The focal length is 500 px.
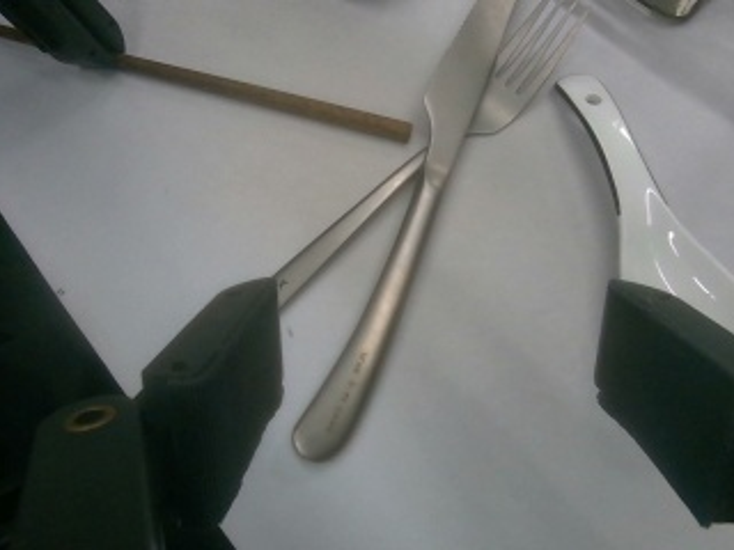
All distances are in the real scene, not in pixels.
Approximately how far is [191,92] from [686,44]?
0.214 meters

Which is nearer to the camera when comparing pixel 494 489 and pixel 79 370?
pixel 494 489

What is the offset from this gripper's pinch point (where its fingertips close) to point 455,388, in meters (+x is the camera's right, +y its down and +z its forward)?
(0.016, 0.033, 0.059)

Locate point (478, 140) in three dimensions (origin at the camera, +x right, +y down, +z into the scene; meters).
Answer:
(0.045, -0.054, 0.199)

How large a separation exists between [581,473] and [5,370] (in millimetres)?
255

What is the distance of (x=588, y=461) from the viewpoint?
16.0 centimetres

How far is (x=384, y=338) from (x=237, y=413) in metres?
0.102

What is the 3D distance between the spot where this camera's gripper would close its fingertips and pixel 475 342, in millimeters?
70

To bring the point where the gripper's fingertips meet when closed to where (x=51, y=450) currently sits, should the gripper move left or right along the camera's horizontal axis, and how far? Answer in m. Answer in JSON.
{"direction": "left", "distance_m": 0.052}

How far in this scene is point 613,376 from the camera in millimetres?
90

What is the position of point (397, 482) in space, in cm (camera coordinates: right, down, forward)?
(1.0, 6.8, 16.3)

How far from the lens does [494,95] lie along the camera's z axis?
201mm

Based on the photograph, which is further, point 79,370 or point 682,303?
point 79,370

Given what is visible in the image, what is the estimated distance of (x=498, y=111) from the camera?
20.0 centimetres

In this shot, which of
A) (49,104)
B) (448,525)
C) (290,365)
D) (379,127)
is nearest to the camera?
(448,525)

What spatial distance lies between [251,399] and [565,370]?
0.406 feet

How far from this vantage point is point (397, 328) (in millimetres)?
179

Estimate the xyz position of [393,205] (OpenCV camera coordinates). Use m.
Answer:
(0.010, -0.027, 0.193)

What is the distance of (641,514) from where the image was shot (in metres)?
0.153

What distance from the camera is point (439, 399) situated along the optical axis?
17.0 cm

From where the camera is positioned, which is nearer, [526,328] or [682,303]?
[682,303]

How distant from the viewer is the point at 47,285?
19.9cm

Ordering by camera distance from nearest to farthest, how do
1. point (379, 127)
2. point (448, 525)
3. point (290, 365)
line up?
1. point (448, 525)
2. point (290, 365)
3. point (379, 127)

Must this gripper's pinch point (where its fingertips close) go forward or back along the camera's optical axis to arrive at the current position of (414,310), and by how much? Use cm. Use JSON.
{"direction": "forward", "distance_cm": 6.9}

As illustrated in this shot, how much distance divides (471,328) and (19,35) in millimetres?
242

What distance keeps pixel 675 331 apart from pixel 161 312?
169mm

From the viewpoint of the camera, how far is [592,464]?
0.522ft
